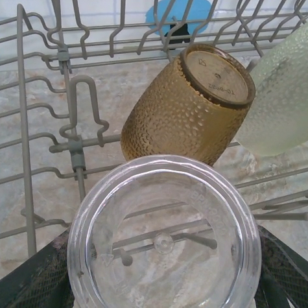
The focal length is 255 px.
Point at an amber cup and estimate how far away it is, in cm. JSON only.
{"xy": [188, 104], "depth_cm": 13.5}
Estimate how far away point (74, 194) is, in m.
0.230
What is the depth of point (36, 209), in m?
0.220
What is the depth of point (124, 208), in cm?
10.5
